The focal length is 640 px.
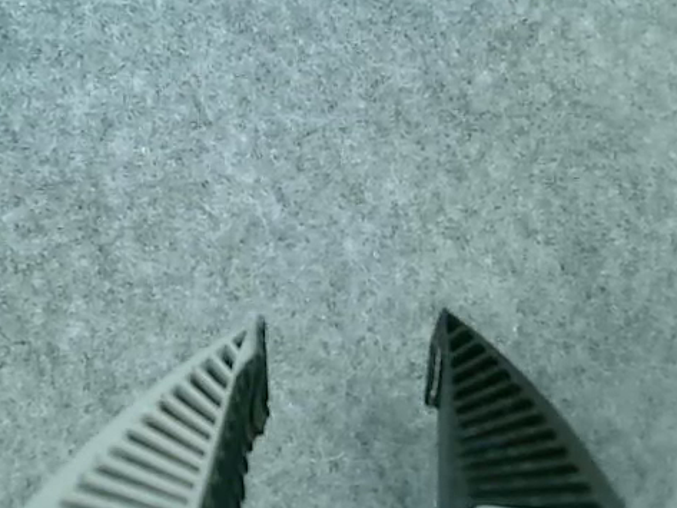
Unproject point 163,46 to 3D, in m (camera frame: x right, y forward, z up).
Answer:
(-0.059, 0.220, 0.070)

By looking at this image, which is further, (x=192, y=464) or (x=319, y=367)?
(x=319, y=367)

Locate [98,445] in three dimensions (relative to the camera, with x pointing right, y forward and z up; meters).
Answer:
(-0.034, 0.092, -0.027)

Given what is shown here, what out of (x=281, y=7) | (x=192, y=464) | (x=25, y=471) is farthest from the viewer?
(x=281, y=7)

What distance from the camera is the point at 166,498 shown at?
85 millimetres

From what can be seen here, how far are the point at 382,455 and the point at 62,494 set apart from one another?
14.1 centimetres

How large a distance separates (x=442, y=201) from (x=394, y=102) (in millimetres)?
39

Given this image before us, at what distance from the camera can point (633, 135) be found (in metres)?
0.24

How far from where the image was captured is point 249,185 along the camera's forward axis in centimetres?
21.8

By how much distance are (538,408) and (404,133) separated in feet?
0.48

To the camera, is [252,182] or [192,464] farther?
[252,182]

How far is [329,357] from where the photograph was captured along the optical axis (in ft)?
0.70

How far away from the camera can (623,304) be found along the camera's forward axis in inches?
9.10

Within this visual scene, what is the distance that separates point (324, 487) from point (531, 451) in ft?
0.42

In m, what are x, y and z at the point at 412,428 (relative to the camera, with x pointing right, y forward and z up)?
(0.025, 0.214, -0.058)

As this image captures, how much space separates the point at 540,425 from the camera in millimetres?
96

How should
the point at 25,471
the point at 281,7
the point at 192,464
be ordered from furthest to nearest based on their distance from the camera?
the point at 281,7, the point at 25,471, the point at 192,464

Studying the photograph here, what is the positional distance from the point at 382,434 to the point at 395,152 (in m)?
0.10

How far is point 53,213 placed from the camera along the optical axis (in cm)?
20.7

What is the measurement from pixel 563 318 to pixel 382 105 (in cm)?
9.8

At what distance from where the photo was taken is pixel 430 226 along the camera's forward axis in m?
0.23

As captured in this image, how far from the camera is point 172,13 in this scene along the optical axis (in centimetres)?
22.3

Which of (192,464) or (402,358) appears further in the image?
(402,358)
